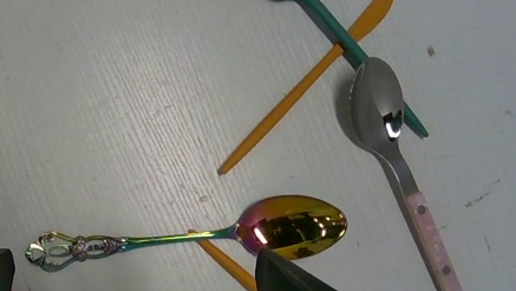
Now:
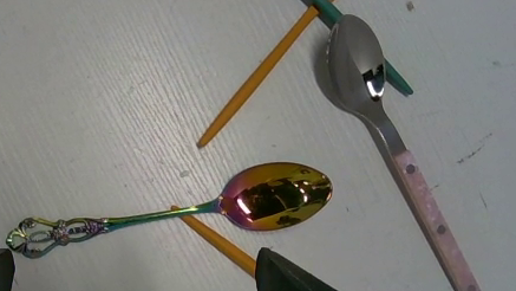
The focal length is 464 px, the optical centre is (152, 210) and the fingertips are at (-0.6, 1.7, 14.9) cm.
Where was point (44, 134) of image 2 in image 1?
[69, 150]
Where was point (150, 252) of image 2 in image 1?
[165, 273]
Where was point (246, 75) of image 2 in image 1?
[269, 107]
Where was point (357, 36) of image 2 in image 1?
[380, 78]
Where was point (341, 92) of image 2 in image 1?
[360, 131]
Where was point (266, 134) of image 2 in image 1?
[285, 166]
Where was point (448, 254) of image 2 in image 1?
out of view
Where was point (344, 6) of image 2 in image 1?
[367, 46]
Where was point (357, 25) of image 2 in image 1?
[381, 68]
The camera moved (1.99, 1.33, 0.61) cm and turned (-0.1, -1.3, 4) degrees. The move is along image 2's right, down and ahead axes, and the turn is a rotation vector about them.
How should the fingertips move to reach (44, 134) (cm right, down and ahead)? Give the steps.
In image 1: (69, 150)
Lens distortion: small
Without the rotation = (69, 150) rotated by (0.1, 1.3, -4) degrees = (76, 155)
Disparity in x = 76 - 44 = 32 px
Pixels from centre = 76 - 152 = -76 px
Depth = (focal length * move right - pixels from centre * move ahead) / disparity = (464 * 1.99 - (-76) * 0.61) / 32 = (923.36 - (-46.36)) / 32 = 969.72 / 32 = 30.3 cm
Right of the camera = (x - centre x) * depth / focal length = (44 - 152) * 30.3 / 464 = -7.1 cm
Down from the camera = (y - centre y) * depth / focal length = (134 - 210) * 30.3 / 464 = -5.0 cm
Offset = (right, down, depth) - fingertips = (-7.1, -5.0, 30.3) - (-0.6, 1.7, 14.9) = (-6.5, -6.7, 15.4) cm
Would closing now pinch that exact spot? no
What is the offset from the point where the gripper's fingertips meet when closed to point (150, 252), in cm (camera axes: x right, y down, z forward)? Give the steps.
In image 1: (165, 273)
Lens distortion: small
Without the rotation = (165, 273) rotated by (0.1, 1.3, -4) degrees = (180, 271)
Disparity in x = 180 - 150 = 30 px
Pixels from centre = 180 - 152 = 28 px
Depth = (focal length * move right - pixels from centre * move ahead) / disparity = (464 * 1.99 - 28 * 0.61) / 30 = (923.36 - 17.08) / 30 = 906.28 / 30 = 30.2 cm
Right of the camera = (x - centre x) * depth / focal length = (150 - 152) * 30.2 / 464 = -0.1 cm
Down from the camera = (y - centre y) * depth / focal length = (252 - 210) * 30.2 / 464 = 2.7 cm
Offset = (right, down, depth) - fingertips = (-0.1, 2.7, 30.2) - (-0.6, 1.7, 14.9) = (0.5, 1.0, 15.3) cm
Would closing now pinch that exact spot? no
